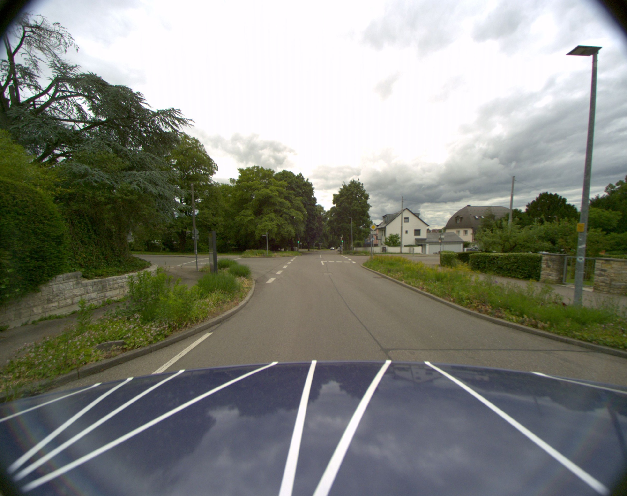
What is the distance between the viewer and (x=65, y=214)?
645 cm

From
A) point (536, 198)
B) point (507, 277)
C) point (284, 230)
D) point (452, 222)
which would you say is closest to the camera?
point (507, 277)

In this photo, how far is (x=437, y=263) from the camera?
22.8m

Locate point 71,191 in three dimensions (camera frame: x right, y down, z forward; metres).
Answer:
(-7.42, -1.81, 6.73)

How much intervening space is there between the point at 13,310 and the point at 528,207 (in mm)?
65818

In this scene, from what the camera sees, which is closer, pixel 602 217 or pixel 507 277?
pixel 507 277

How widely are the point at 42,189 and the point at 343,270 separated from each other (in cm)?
1401

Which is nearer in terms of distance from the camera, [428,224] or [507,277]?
[507,277]

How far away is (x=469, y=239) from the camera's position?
50336 millimetres

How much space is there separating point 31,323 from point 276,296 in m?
5.60

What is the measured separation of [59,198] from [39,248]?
8.57 ft

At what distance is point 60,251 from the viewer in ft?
16.4

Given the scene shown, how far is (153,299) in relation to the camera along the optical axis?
179 inches

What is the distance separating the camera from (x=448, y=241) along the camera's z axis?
42.7 meters

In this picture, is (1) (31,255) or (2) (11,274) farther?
(1) (31,255)

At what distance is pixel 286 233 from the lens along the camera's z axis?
114ft

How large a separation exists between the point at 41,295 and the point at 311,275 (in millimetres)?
10093

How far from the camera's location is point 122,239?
943cm

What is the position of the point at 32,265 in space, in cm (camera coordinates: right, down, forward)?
(-556, 29, 433)

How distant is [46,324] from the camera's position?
15.7 feet

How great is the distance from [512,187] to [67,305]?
107ft

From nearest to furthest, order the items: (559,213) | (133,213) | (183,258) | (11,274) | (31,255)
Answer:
(11,274)
(31,255)
(133,213)
(183,258)
(559,213)

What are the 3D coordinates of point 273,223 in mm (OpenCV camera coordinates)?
(-6320, -4116, 33449)
